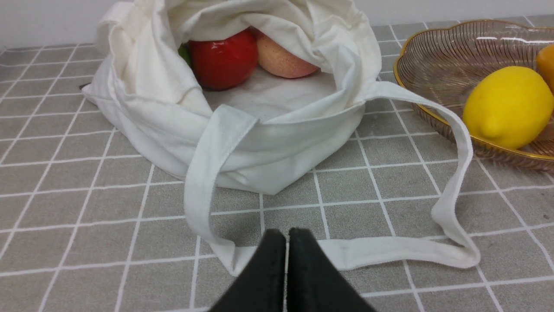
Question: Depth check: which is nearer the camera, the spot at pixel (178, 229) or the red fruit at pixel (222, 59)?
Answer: The spot at pixel (178, 229).

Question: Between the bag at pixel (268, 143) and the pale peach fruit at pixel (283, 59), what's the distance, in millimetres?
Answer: 160 millimetres.

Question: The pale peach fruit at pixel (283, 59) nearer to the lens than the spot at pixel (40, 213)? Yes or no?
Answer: No.

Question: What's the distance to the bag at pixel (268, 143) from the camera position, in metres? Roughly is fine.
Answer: 0.28 metres.

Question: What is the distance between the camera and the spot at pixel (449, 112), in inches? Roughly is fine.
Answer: 11 inches.

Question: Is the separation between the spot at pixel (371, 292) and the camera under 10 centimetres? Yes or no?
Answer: No.

